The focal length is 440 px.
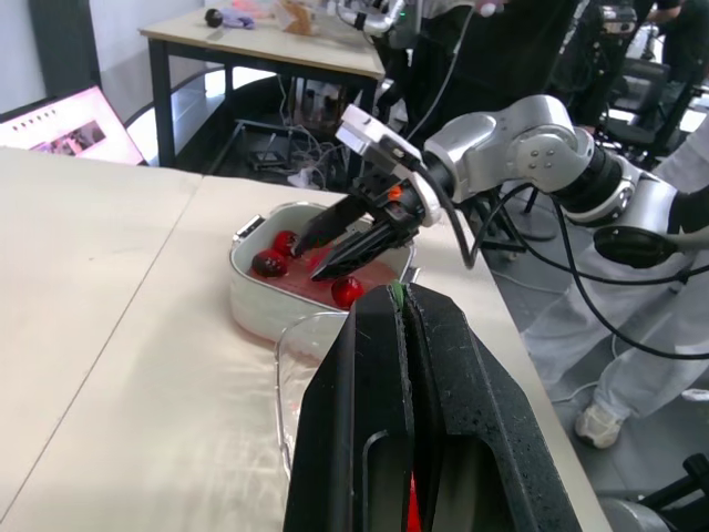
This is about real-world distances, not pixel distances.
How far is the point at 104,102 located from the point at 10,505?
3.108ft

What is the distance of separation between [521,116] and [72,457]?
0.400 meters

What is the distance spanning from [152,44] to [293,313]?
4.295 feet

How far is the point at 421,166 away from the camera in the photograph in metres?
0.331

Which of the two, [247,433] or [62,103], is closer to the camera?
[247,433]

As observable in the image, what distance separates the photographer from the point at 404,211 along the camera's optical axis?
0.333 meters

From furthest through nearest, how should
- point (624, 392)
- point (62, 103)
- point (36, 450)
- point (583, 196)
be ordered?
point (624, 392) > point (62, 103) > point (583, 196) > point (36, 450)

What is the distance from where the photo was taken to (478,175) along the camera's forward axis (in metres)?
0.355

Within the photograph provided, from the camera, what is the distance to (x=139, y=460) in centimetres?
28.5

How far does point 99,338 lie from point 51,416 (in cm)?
7.6

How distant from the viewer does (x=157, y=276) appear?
436 mm

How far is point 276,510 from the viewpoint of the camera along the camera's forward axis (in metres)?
0.274

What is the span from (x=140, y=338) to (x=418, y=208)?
0.257 meters

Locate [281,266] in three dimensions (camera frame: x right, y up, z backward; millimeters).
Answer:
(-68, -1, -388)

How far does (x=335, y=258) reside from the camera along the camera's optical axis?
0.351 m

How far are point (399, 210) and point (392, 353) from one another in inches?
10.65

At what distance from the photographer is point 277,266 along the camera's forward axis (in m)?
0.386

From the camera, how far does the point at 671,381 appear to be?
113.8 cm

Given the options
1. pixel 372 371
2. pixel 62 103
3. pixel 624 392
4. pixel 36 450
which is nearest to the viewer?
pixel 372 371

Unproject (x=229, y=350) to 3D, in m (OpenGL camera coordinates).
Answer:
(-0.109, -0.073, -0.371)

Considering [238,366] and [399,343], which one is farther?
[238,366]

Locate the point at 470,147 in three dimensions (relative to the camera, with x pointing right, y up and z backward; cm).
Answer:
(8.9, 9.3, -34.7)
